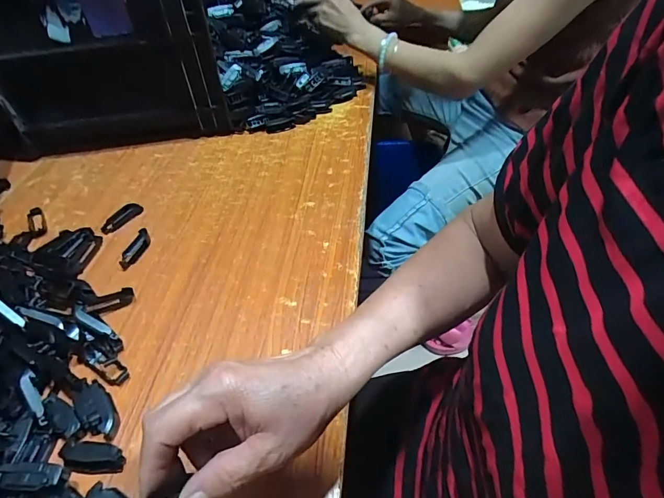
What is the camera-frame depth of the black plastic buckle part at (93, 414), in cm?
35.0
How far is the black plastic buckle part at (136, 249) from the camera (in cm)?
48.0
